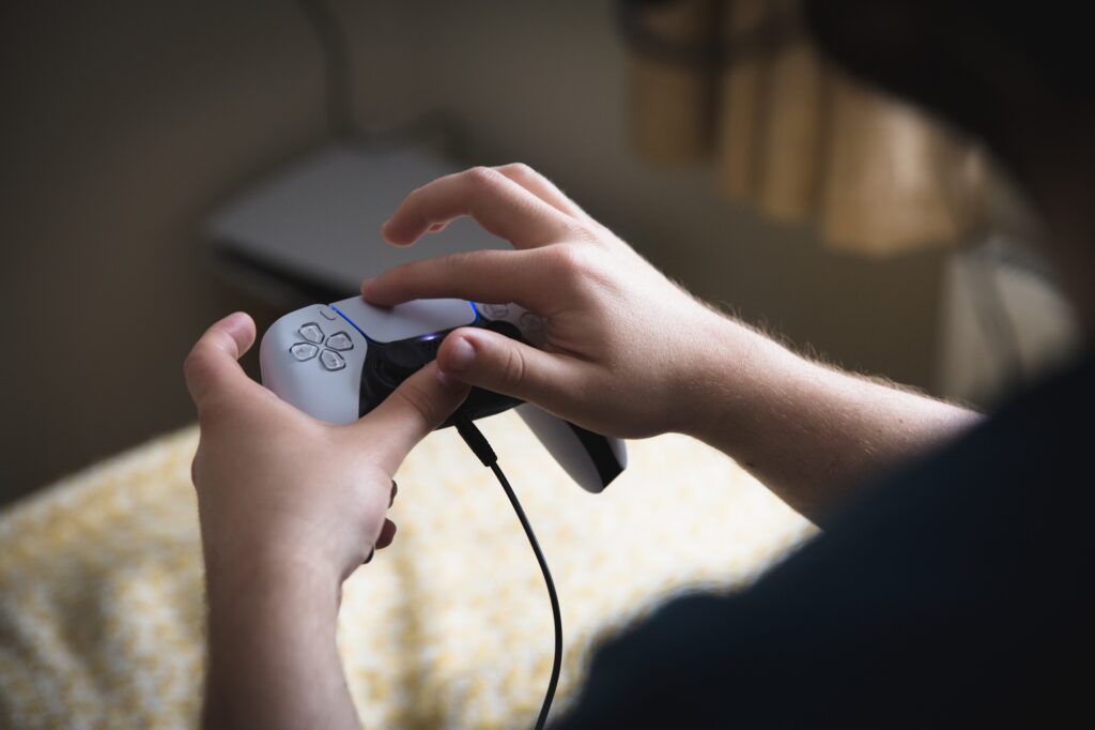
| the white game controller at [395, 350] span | 5.7 inches |
